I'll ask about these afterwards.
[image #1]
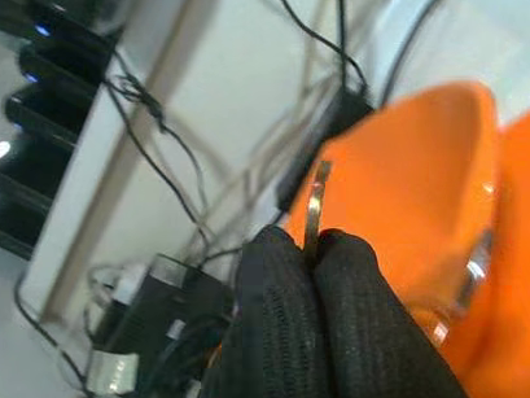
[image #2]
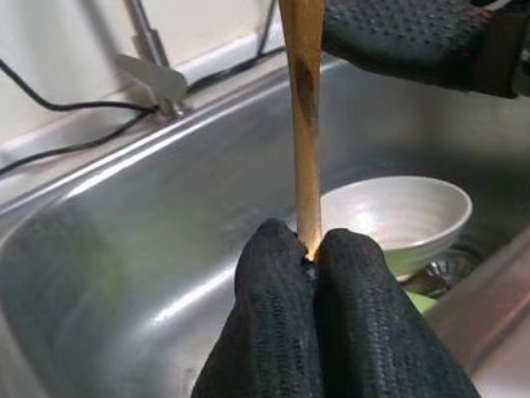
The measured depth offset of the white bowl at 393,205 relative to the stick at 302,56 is 457mm.
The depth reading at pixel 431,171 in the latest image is 594mm.
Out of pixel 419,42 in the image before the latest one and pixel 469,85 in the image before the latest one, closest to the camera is pixel 469,85 in the image before the latest one.
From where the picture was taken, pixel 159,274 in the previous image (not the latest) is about 592mm away.
